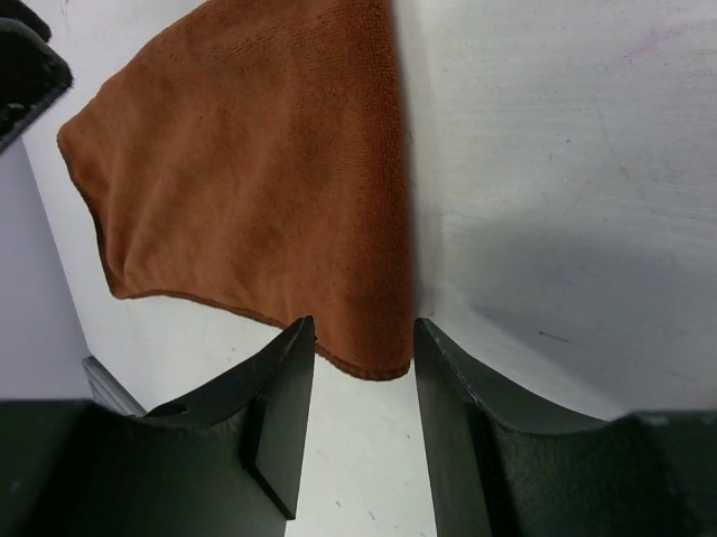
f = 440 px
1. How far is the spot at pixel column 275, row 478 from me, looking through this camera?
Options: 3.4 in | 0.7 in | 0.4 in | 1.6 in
3.4 in
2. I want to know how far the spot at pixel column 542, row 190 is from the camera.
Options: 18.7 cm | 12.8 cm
12.8 cm
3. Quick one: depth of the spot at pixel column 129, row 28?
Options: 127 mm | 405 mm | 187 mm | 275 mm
275 mm
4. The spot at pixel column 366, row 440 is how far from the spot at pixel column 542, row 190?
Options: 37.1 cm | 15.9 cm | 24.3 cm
15.9 cm
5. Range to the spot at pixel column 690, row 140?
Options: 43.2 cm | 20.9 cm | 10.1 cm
10.1 cm
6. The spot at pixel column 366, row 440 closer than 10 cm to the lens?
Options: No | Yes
No
